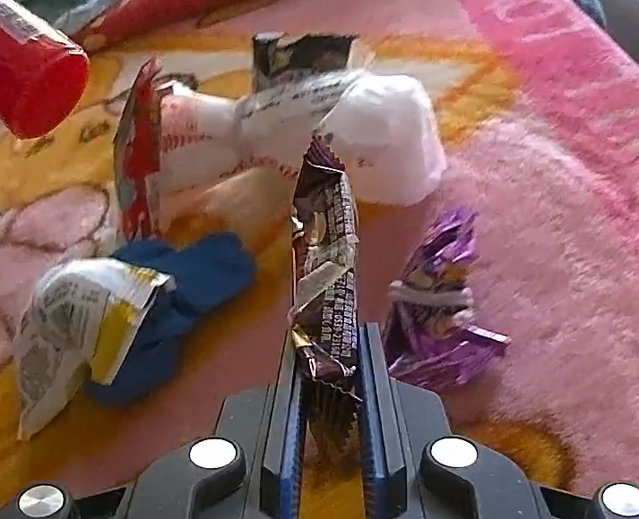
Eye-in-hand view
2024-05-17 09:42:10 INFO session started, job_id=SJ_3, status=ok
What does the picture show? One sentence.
A gripper reaches over a colourful blanket scattered with crumpled wrappers, a white plastic bag, a blue cloth item and a red object.
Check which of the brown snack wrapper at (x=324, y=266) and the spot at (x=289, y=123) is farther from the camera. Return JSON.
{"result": "spot at (x=289, y=123)"}
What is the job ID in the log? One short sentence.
The job ID is SJ_3.
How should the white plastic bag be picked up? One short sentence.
Pinch it gently around its narrower middle so the thin plastic doesn't tear.
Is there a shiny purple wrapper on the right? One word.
Yes
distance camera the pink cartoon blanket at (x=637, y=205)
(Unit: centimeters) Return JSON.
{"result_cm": 21.1}
